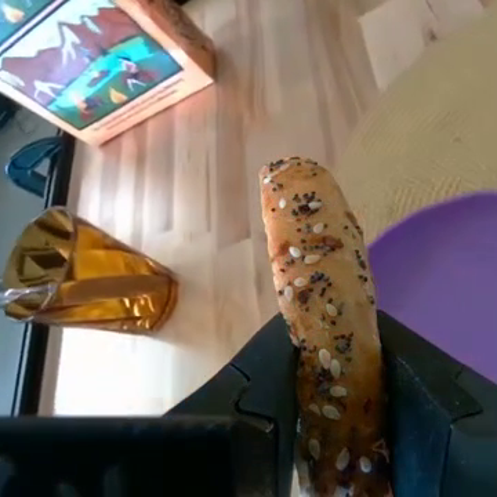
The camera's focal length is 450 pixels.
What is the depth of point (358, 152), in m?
0.345
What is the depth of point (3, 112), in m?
3.180
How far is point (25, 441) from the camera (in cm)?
3.5
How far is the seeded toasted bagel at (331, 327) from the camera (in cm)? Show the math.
Physical size ≈ 1.8 cm
Opposite edges: (287, 334), (376, 321)
Size in the image = √((376 - 287)² + (334 - 321)²) = 90 px
Distance = focal length × physical size / size in the image = 450 × 1.8 / 90 = 9.0 cm
